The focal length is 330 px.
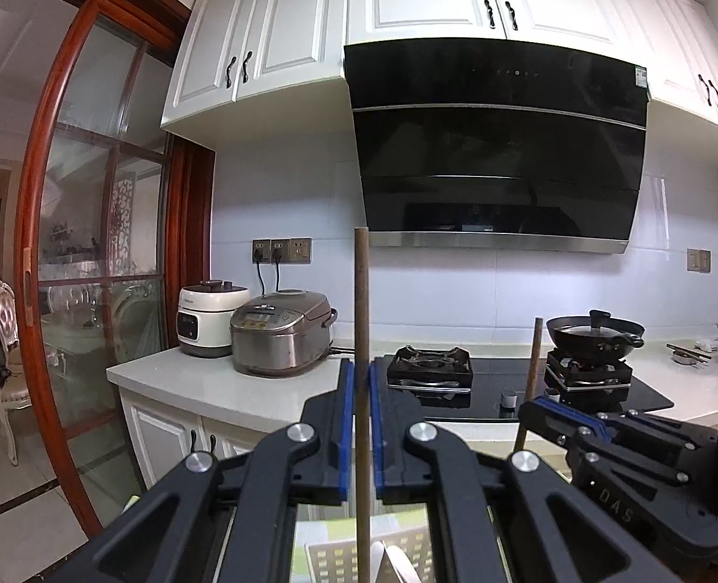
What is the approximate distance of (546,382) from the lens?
0.781 meters

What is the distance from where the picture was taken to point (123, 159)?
93.3 centimetres

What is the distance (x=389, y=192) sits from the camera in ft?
3.093

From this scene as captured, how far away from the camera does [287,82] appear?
801 millimetres

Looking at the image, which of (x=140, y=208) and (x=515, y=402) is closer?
(x=515, y=402)

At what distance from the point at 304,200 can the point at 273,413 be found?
820 mm

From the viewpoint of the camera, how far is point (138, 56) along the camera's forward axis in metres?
0.843

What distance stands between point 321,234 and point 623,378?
1091 mm

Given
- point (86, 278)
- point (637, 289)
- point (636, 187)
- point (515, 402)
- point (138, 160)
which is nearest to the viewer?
point (515, 402)

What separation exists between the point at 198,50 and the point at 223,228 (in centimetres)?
76.2

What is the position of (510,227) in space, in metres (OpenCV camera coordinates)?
(0.459, -0.192, 0.912)

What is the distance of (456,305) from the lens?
1.093 meters

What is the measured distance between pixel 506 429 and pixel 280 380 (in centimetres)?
57.6

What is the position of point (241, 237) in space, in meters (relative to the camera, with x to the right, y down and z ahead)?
(-0.481, -0.221, 1.281)

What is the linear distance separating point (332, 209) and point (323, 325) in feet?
1.470

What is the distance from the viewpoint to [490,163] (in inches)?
32.23

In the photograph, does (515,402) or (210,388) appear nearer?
(515,402)

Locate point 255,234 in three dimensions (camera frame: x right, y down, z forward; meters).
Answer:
(-0.414, -0.229, 1.262)

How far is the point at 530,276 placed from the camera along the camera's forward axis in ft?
3.347

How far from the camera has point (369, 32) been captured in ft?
2.391

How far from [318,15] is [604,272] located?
1301 millimetres

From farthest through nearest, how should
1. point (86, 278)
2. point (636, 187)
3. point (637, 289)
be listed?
1. point (637, 289)
2. point (86, 278)
3. point (636, 187)
